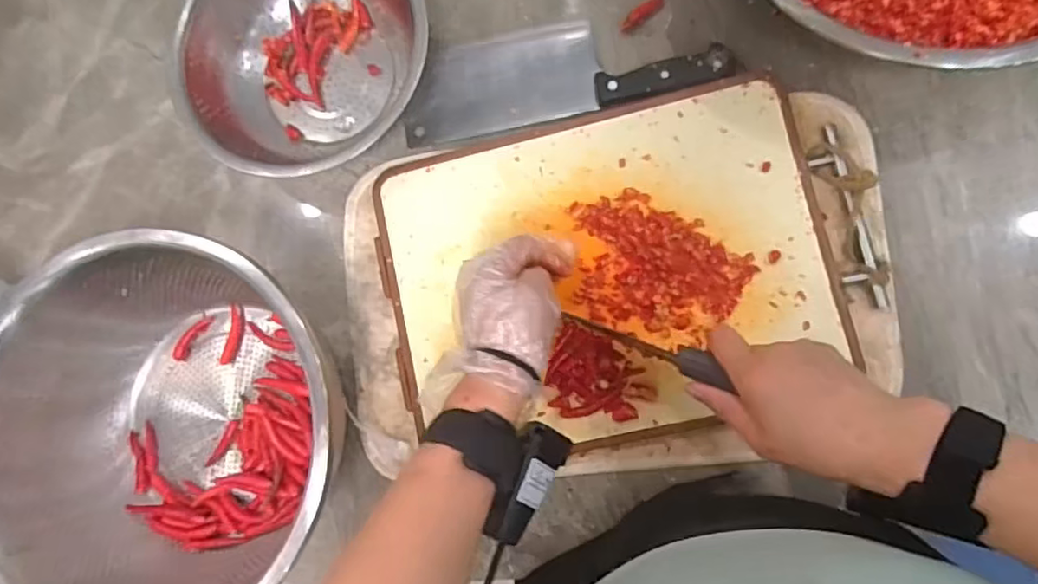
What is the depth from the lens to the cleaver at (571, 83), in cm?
53.3
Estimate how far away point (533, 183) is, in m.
0.492
